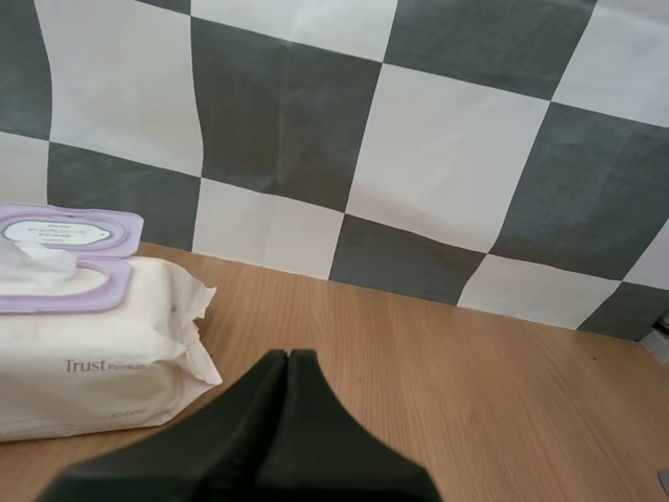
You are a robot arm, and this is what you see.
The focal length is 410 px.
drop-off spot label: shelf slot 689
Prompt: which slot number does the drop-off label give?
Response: slot 689

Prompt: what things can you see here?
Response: i can see an open pack of wipes, a wooden table, a checkered backdrop and a dark gripper at the bottom.

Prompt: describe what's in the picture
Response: an open pack of wipes sits on the left of a wooden surface in front of a grey and white checkered backdrop, with a dark blurry gripper poking in from the bottom.

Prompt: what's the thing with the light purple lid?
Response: it's a pack of wipes.

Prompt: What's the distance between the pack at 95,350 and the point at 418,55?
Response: 31.1cm

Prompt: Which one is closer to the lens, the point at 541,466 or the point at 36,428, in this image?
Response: The point at 36,428

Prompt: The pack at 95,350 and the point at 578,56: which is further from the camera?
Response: The point at 578,56

